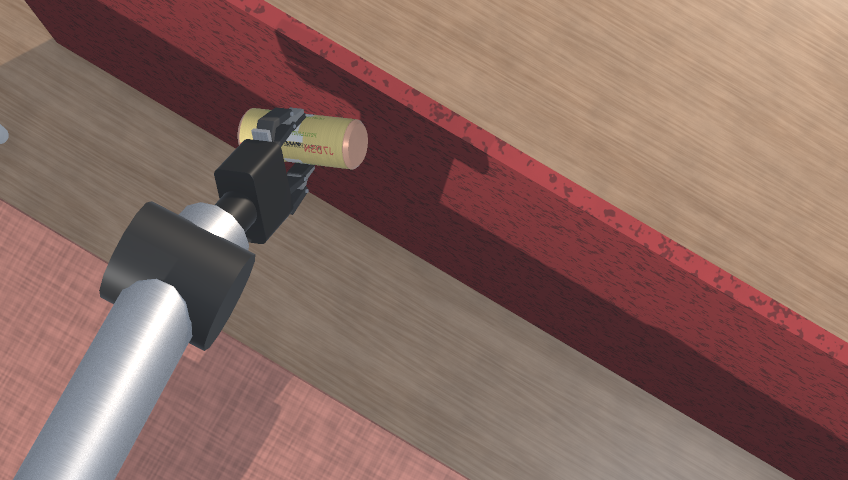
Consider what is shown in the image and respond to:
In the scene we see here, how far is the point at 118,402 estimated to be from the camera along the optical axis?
182.9 cm

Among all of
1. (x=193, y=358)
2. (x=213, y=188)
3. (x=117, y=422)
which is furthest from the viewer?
(x=213, y=188)

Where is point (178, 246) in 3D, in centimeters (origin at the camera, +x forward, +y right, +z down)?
(190.7, -23.3, 0.6)

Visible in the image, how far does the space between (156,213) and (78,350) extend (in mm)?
435

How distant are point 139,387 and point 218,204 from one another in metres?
0.246

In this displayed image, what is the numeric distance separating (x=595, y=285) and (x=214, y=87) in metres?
0.613

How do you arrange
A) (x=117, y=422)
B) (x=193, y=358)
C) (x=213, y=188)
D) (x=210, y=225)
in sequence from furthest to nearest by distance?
(x=213, y=188), (x=193, y=358), (x=210, y=225), (x=117, y=422)

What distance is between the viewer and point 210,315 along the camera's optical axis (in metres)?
1.899

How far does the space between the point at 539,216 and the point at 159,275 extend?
497 mm

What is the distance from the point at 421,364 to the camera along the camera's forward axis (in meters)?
3.195

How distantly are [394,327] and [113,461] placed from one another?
140.7 centimetres

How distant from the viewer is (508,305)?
314.8 cm

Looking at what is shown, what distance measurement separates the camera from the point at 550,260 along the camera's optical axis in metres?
2.470

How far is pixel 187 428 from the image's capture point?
7.545ft

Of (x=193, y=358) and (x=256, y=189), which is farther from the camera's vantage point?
(x=193, y=358)

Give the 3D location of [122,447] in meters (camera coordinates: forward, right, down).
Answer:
(1.826, -0.274, 0.189)

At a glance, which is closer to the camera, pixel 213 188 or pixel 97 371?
pixel 97 371

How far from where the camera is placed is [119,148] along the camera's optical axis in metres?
3.235

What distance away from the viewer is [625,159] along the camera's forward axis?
10.631 feet

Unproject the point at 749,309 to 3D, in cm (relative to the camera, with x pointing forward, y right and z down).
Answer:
(203.1, 32.9, 7.0)

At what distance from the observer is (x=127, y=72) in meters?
3.098

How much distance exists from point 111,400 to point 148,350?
0.209 ft
